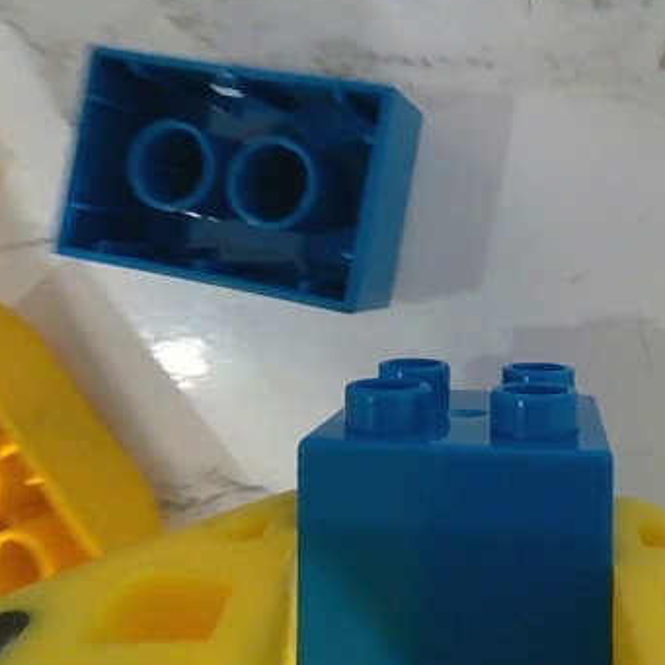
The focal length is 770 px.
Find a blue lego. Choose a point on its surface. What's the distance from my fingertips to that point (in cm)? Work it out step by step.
Where the fingertips would meet: at (455, 540), depth ≈ 9.3 cm
Blue lego: at (457, 548), depth ≈ 7.3 cm
Forward = object depth − fingertip depth = 7.3 − 9.3 = -2.0 cm
Right of the fingertips ≈ 0.0 cm
Down from the fingertips ≈ -0.7 cm
Total distance = √(forward² + right² + down²) = √((-2.0)² + 0.0² + (-0.7)²) = 2.1 cm
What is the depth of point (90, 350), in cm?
13.7
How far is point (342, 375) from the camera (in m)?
0.13
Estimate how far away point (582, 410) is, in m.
0.09
